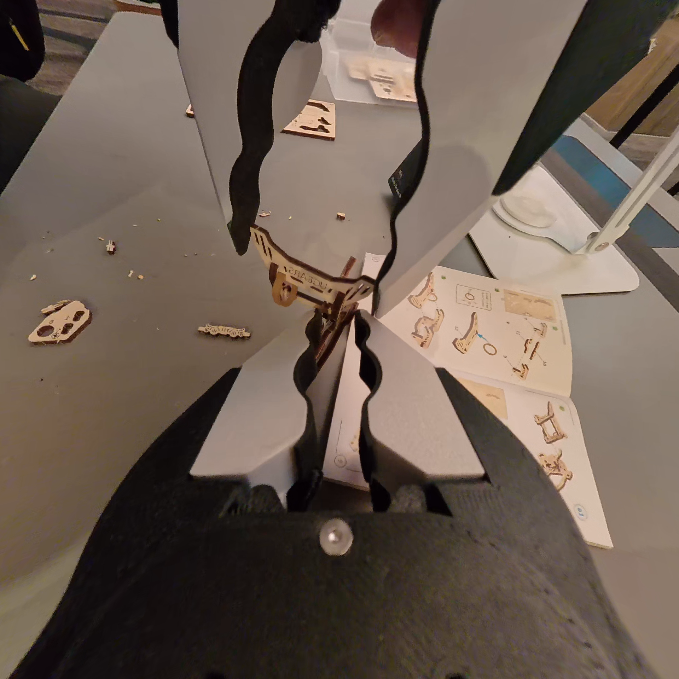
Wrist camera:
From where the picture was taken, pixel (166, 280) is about 0.20 meters away.
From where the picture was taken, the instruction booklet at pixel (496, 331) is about 0.21 meters away.
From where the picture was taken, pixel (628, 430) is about 0.20 meters away.
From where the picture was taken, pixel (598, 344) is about 0.24 meters away.
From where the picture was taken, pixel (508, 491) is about 0.06 meters away.
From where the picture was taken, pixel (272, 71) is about 0.08 meters away.
